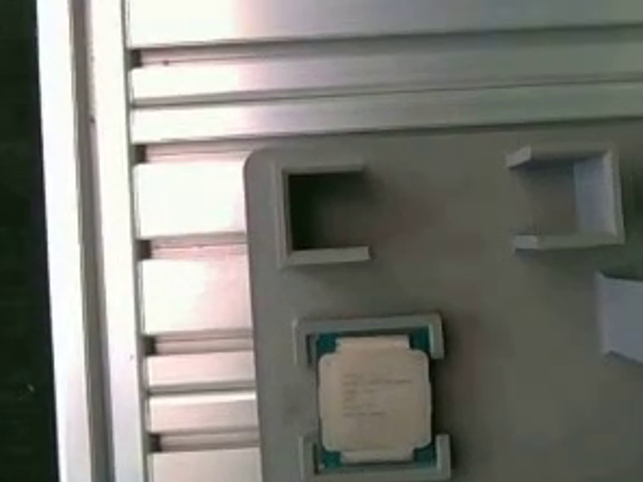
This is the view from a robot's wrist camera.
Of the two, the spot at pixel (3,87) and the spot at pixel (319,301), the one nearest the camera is the spot at pixel (319,301).
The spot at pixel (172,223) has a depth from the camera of 14.1 inches.
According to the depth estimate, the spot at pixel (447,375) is 13.8 inches from the camera.
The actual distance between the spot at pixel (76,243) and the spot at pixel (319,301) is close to 4.1 inches.
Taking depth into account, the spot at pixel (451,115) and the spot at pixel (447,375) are 4.2 inches apart.
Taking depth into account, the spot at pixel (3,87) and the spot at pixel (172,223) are 37.4 inches apart.
